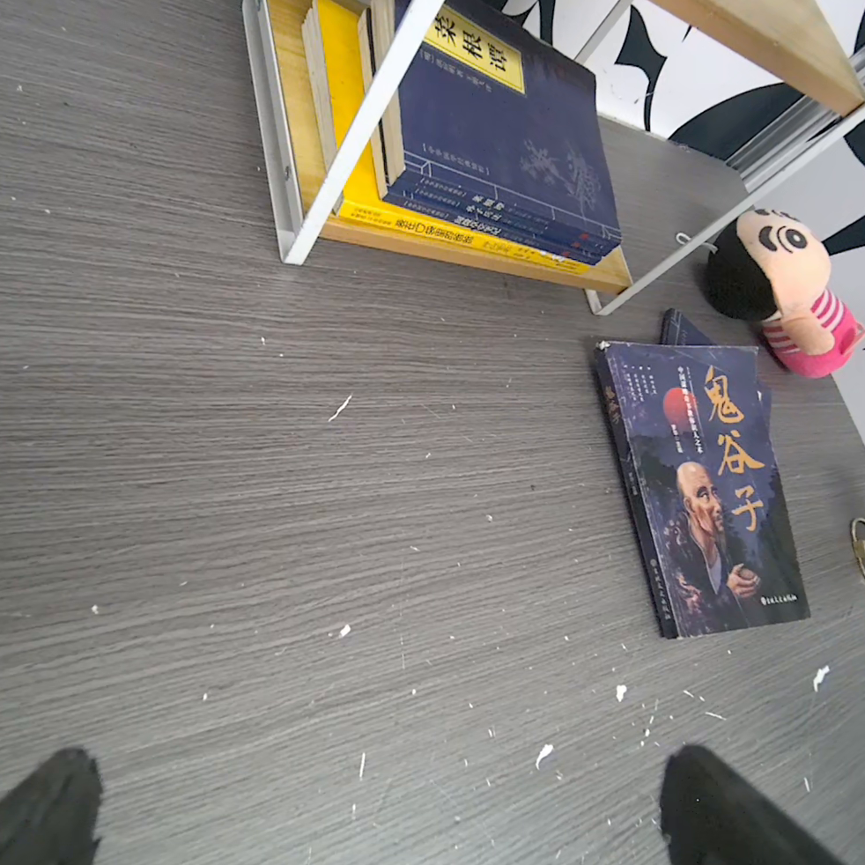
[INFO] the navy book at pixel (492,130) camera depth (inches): 14.6
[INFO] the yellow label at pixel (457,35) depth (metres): 0.369
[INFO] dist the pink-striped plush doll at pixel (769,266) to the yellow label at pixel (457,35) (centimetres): 38.4
